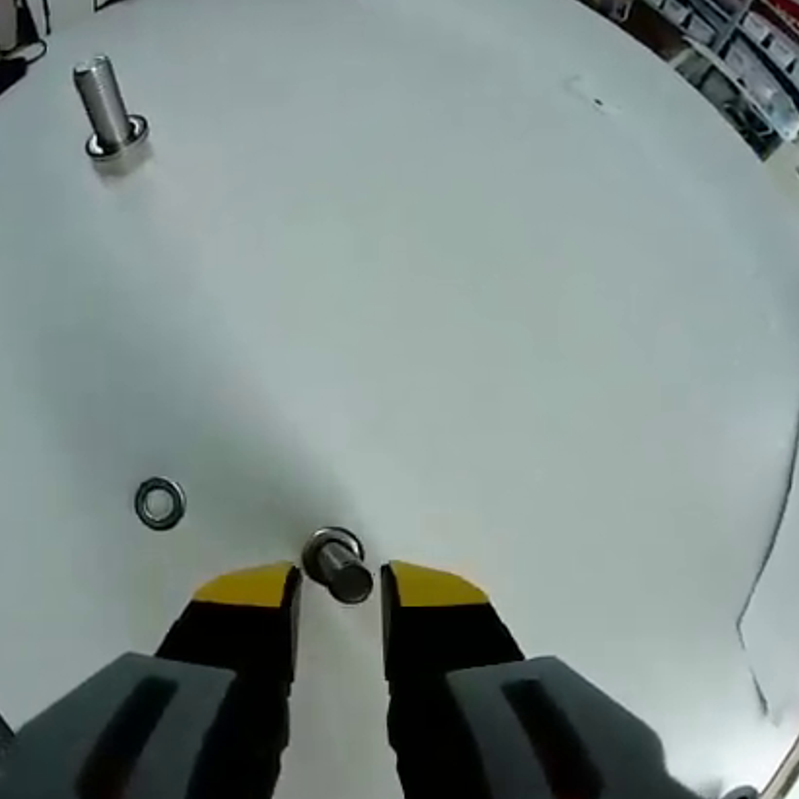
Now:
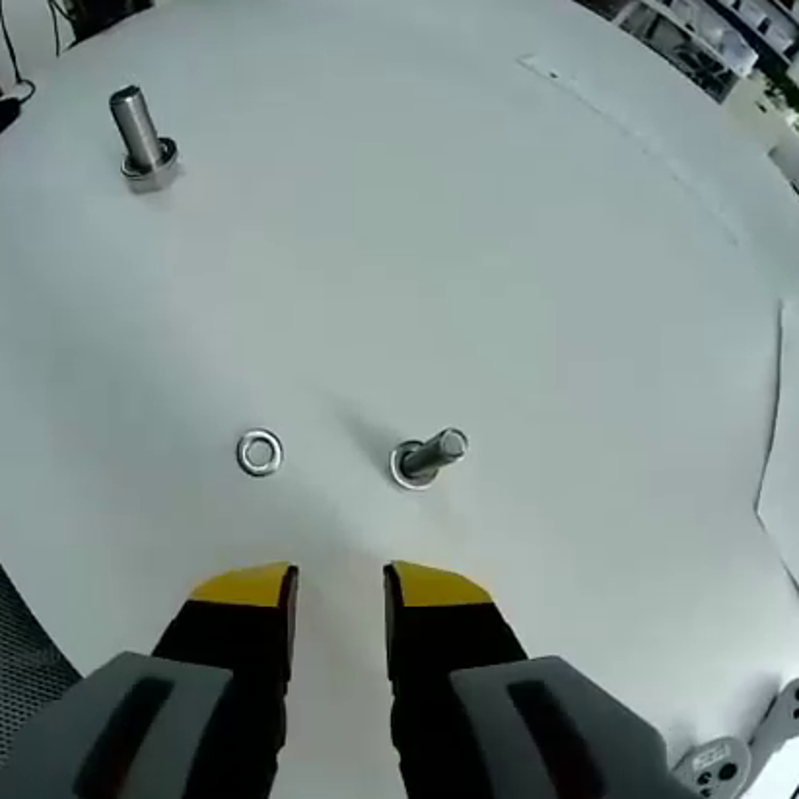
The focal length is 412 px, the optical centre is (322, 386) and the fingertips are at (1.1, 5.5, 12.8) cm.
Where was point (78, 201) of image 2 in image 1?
[43, 175]
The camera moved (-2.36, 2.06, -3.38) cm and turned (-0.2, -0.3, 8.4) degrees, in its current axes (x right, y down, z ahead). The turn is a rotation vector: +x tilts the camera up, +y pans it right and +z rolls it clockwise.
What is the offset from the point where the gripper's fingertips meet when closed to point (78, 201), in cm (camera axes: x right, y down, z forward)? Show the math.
Match in image 1: (43, 175)
Lens distortion: too large to triangulate
Depth ≈ 21.9 cm
Right of the camera ≈ -16.3 cm
Down from the camera ≈ -12.4 cm
Offset = (right, down, depth) - fingertips = (-16.3, -12.4, 21.9) - (1.1, 5.5, 12.8) = (-17.4, -17.9, 9.1) cm
Would the fingertips close on that exact spot? no
